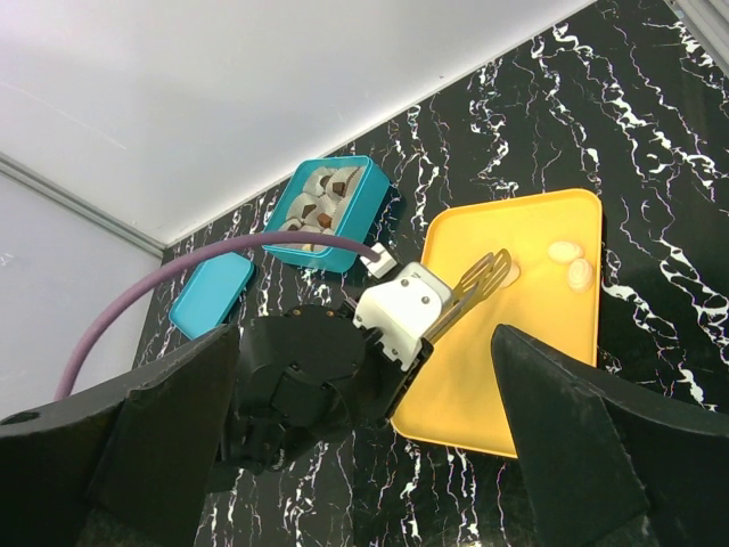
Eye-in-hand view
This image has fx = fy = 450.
depth at pixel (95, 529) (centimeters)	7.4
pixel (403, 117) distance to camera (centimeters)	80.0
shallower of pixel (693, 351) and pixel (121, 339)	pixel (693, 351)
